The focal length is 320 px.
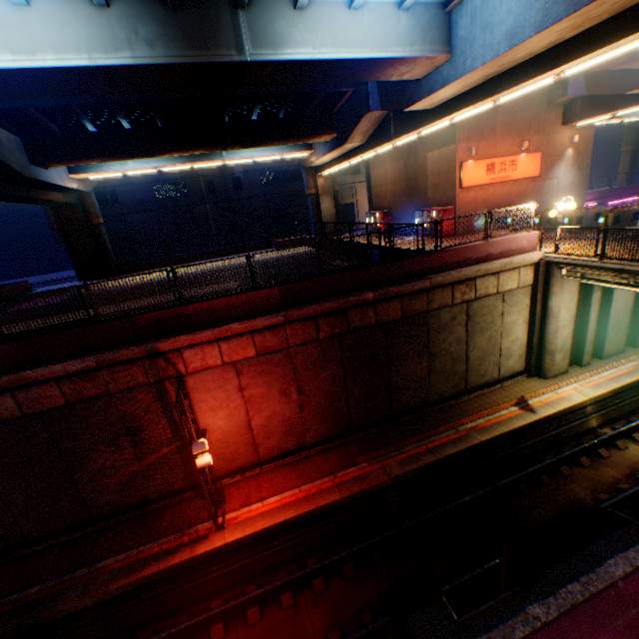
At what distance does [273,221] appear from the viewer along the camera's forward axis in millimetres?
45250

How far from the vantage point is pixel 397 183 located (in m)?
27.4

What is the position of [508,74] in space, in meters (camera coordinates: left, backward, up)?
(-6.48, -10.95, 8.40)

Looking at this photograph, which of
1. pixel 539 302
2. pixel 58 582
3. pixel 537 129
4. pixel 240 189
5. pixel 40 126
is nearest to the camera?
pixel 58 582

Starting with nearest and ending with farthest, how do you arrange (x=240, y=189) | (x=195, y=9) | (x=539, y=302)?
1. (x=195, y=9)
2. (x=539, y=302)
3. (x=240, y=189)

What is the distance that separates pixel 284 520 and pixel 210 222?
3674 cm

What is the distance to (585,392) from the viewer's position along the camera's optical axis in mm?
14539

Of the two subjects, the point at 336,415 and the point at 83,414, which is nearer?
the point at 83,414

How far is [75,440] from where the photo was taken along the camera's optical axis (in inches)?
413

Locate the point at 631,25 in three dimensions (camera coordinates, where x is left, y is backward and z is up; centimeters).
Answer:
(-762, -780, 718)

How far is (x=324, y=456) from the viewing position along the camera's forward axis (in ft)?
43.1

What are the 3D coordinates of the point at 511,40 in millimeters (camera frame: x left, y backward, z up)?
(-5508, -9156, 7997)

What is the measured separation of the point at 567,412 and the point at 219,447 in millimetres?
14930

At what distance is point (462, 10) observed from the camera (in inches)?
410

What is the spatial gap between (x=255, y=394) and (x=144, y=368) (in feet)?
12.7

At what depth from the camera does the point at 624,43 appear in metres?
8.24

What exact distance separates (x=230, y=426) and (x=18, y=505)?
23.0 ft

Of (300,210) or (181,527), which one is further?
(300,210)

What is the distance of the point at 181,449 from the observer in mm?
11734

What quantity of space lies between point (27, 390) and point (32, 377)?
58 centimetres

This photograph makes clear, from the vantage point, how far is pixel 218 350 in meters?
11.1

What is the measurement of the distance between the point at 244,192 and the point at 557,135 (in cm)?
3202

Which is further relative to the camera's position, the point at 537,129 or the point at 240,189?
the point at 240,189
